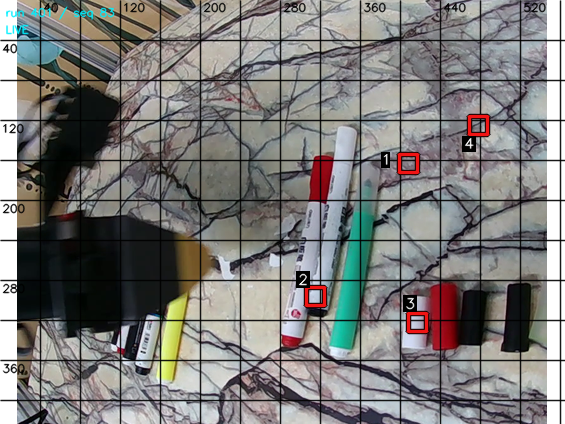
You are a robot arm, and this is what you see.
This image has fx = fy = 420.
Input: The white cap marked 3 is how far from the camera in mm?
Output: 230
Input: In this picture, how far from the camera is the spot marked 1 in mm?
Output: 286
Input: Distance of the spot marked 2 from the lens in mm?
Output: 281
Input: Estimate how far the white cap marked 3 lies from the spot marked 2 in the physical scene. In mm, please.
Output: 77
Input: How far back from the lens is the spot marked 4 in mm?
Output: 257
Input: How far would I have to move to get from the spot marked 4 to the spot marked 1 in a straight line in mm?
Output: 59
